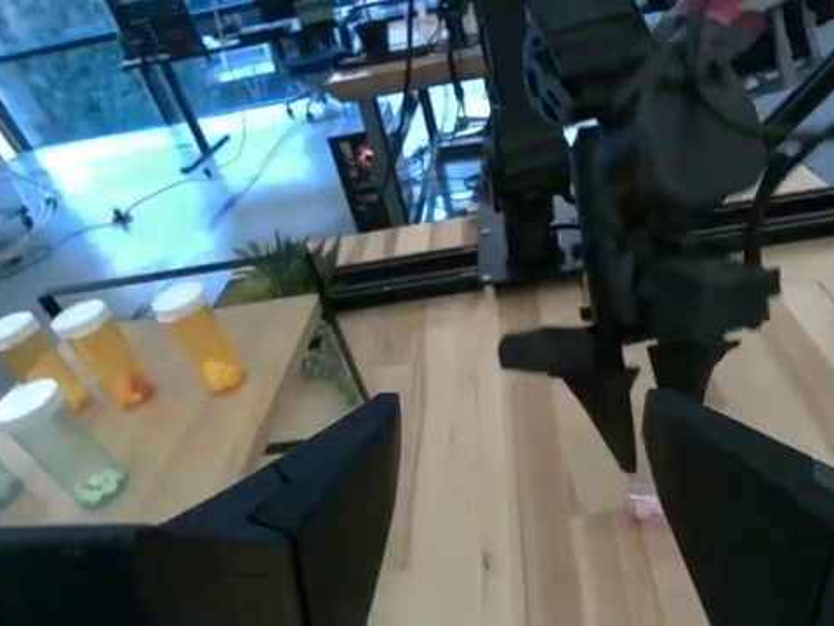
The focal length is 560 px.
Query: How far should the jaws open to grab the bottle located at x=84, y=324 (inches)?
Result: 0.9 in
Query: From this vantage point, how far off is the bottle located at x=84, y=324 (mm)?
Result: 286 mm
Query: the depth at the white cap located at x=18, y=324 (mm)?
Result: 297 mm
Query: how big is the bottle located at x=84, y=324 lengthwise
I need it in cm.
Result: 6.4 cm
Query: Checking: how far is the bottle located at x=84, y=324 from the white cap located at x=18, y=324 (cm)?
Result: 4.4 cm
